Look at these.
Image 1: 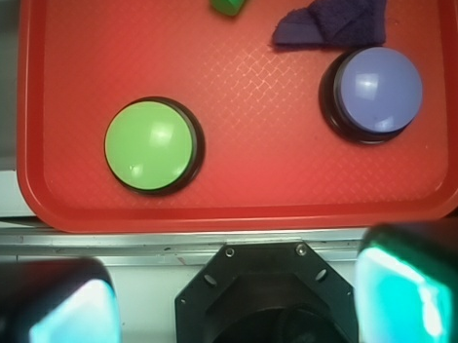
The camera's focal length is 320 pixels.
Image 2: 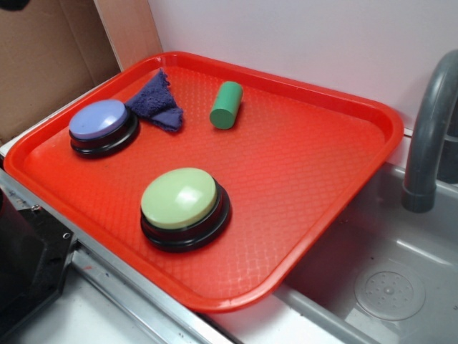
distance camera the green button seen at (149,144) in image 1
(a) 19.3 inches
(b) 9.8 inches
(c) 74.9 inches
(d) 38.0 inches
(b) 9.8 inches
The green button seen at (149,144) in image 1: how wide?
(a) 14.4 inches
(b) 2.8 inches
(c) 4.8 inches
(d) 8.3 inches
(b) 2.8 inches
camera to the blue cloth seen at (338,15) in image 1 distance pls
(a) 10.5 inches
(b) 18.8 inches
(a) 10.5 inches
